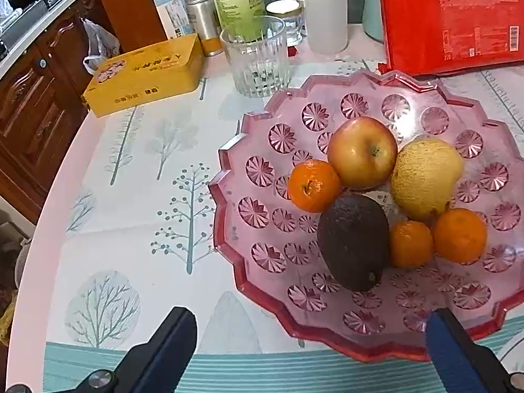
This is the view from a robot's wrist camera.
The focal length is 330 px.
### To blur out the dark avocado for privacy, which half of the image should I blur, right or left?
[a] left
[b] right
[b]

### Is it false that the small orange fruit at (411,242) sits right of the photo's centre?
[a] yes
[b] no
[b]

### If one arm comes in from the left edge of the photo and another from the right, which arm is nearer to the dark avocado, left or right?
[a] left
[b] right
[b]

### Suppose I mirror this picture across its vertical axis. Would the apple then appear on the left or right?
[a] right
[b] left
[b]

